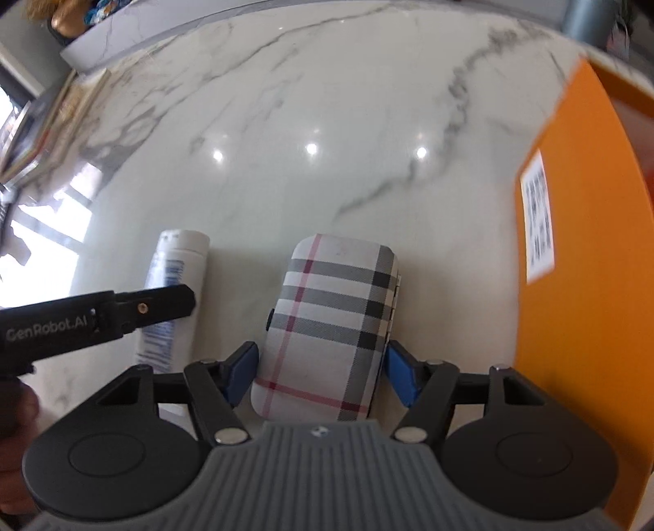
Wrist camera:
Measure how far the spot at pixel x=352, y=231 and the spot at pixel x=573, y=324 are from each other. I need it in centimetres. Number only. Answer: 13.4
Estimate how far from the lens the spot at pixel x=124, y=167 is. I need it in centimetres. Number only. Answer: 25.0
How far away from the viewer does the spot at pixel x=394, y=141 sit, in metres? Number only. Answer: 0.200
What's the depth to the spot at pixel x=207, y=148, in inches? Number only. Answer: 9.1
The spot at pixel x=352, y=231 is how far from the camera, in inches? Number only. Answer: 7.3
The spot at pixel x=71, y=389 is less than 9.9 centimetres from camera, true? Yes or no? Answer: no
